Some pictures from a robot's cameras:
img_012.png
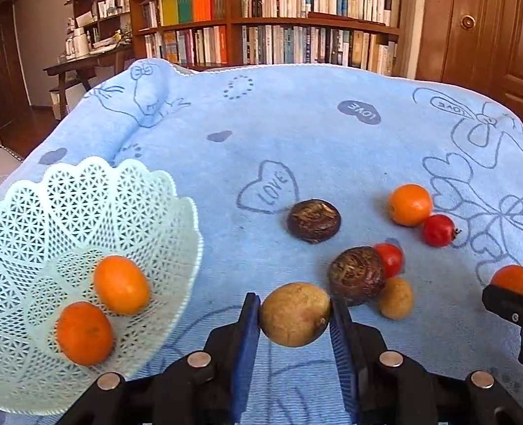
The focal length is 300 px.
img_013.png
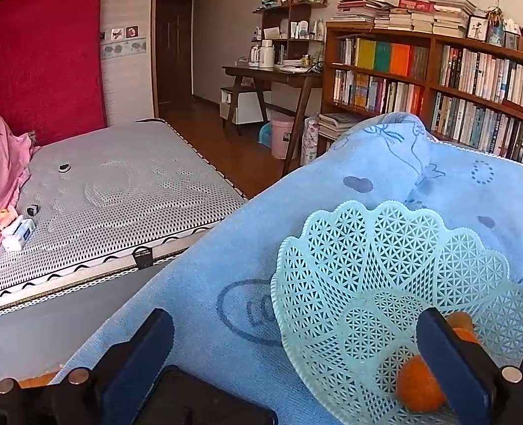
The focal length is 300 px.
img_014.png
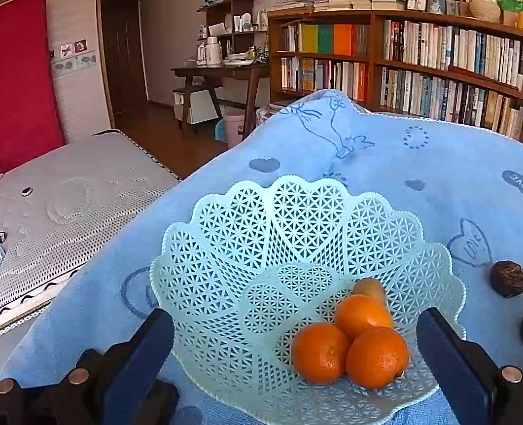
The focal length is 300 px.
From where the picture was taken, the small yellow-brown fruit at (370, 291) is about 21 centimeters away.
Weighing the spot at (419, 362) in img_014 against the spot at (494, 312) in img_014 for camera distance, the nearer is the spot at (419, 362) in img_014.
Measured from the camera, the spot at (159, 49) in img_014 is 403 centimeters away.
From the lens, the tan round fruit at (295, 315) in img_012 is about 10 centimeters away.
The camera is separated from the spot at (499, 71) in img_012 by 92 centimeters.
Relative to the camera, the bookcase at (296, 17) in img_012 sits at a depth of 115 centimeters.
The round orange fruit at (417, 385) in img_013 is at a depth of 14 centimeters.
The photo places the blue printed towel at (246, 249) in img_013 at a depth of 23 centimeters.
